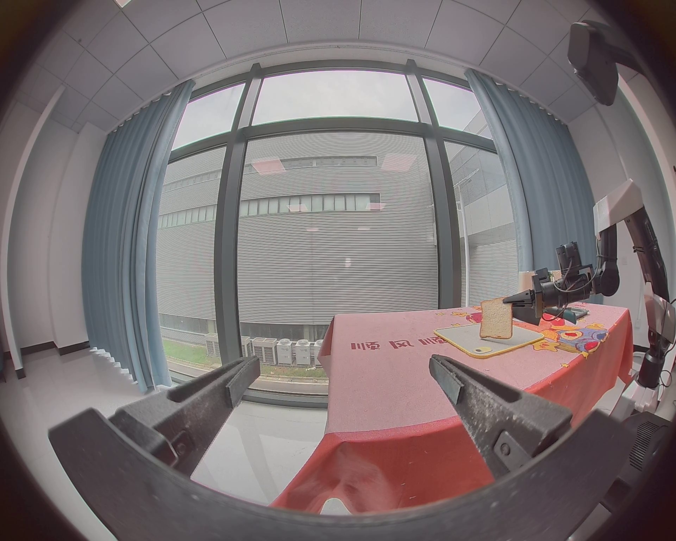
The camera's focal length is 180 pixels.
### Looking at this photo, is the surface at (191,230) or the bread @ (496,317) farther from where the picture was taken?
The surface at (191,230).

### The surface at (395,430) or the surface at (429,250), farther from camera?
The surface at (429,250).

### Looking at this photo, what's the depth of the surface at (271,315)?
About 1157 mm.

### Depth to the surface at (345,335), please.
About 482 mm.

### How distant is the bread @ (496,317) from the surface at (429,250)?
About 879 mm.

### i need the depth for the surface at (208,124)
About 1109 mm.

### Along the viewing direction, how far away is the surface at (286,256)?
About 1160 mm.

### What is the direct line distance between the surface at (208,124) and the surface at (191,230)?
About 985 mm.

